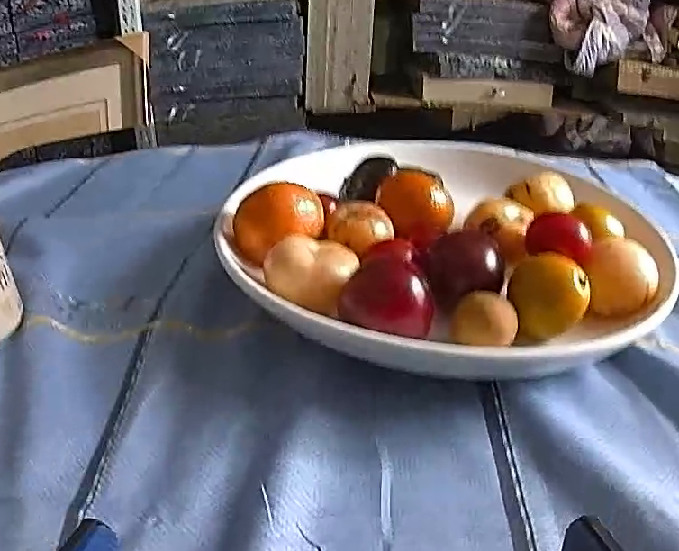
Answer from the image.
Going straight from point <603, 63> to the wide white oval bowl near <520, 361> covers 51.6 inches.
Between point <572, 22> and point <362, 57>, the distance is 21.4 inches.
The wide white oval bowl near <520, 361> appears at a camera distance of 7.8 inches.
Point <24, 114> and point <536, 287> are 54.0 inches apart.
The depth of point <536, 287> is 9.2 inches.
